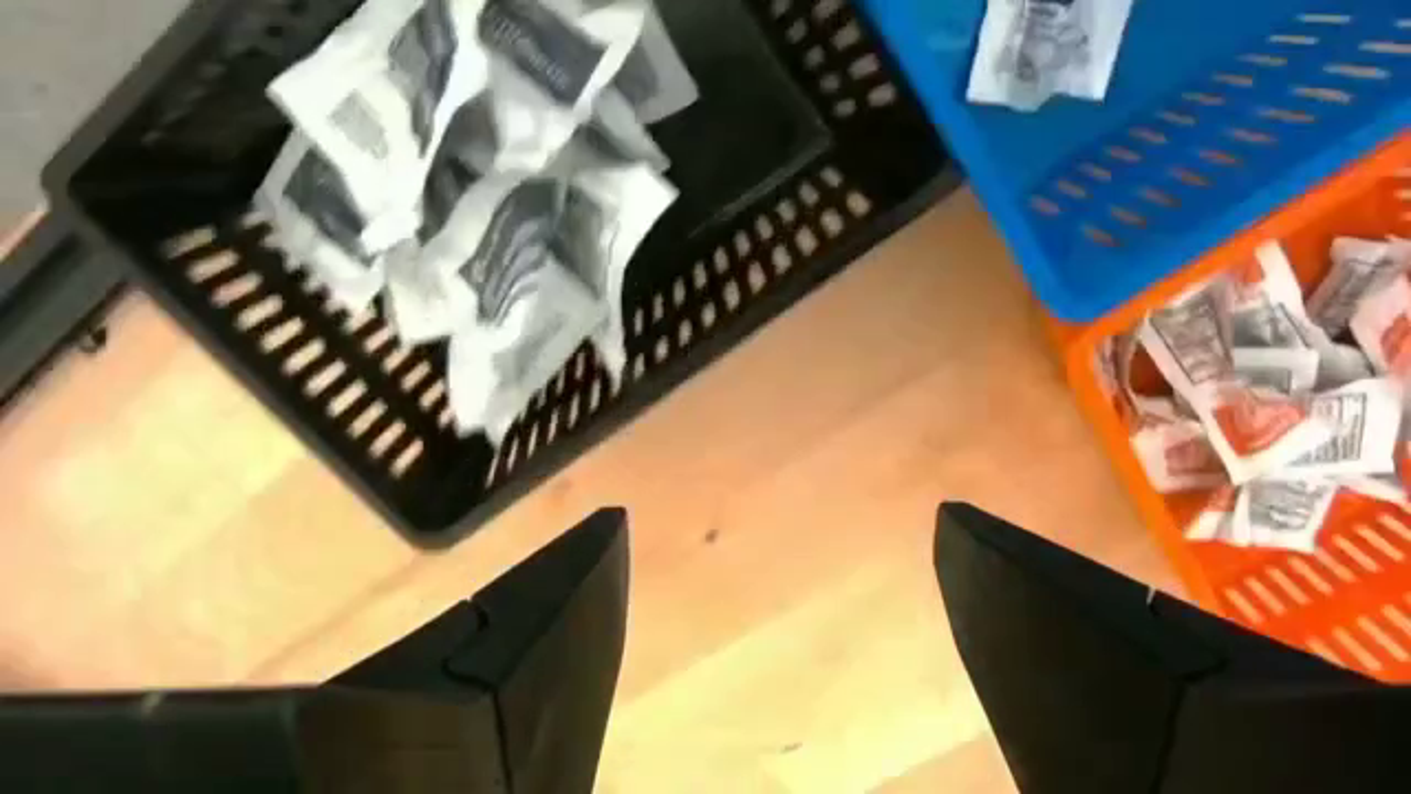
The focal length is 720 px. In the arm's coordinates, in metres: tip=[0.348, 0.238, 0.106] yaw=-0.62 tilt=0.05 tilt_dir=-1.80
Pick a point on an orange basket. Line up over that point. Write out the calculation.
Orange basket: at (1268, 420)
Where the gripper would land: (740, 328)
Gap right in the image: about 0.142 m
Gap up in the image: about -0.018 m
Image right, in the arm's axes = (cos(yaw), sin(yaw)) = (cos(-0.62), sin(-0.62)) = (0.814, -0.581)
Image up, in the arm's axes = (-sin(yaw), cos(yaw)) = (0.581, 0.814)
Move = gap right * image right + gap up * image up = 0.142 * (0.814, -0.581) + (-0.018) * (0.581, 0.814) = (0.105, -0.097) m
New position = tip + move = (0.348, 0.238) + (0.105, -0.097) = (0.453, 0.141) m
Distance to move = sqrt(0.105^2 + (-0.097)^2) = 0.143 m
Lined up already (within 0.02 m)? 0.143 >= 0.02, so no
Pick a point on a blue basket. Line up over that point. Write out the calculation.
Blue basket: at (1063, 173)
Where the gripper would land: (740, 328)
Gap right in the image: about 0.083 m
Gap up in the image: about 0.044 m
Image right, in the arm's axes = (cos(yaw), sin(yaw)) = (cos(-0.62), sin(-0.62)) = (0.814, -0.581)
Image up, in the arm's axes = (-sin(yaw), cos(yaw)) = (0.581, 0.814)
Move = gap right * image right + gap up * image up = 0.083 * (0.814, -0.581) + 0.044 * (0.581, 0.814) = (0.093, -0.012) m
New position = tip + move = (0.348, 0.238) + (0.093, -0.012) = (0.441, 0.226) m
Distance to move = sqrt(0.093^2 + (-0.012)^2) = 0.094 m
Lined up already (within 0.02 m)? 0.094 >= 0.02, so no
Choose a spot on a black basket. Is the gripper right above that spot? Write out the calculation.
Black basket: at (461, 199)
Where the gripper would land: (740, 328)
Gap right in the image: about -0.063 m
Gap up in the image: about 0.041 m
Image right, in the arm's axes = (cos(yaw), sin(yaw)) = (cos(-0.62), sin(-0.62)) = (0.814, -0.581)
Image up, in the arm's axes = (-sin(yaw), cos(yaw)) = (0.581, 0.814)
Move = gap right * image right + gap up * image up = -0.063 * (0.814, -0.581) + 0.041 * (0.581, 0.814) = (-0.027, 0.070) m
New position = tip + move = (0.348, 0.238) + (-0.027, 0.070) = (0.321, 0.308) m
Distance to move = sqrt((-0.027)^2 + 0.070^2) = 0.075 m
Lined up (within 0.02 m)? 0.075 >= 0.02, so no
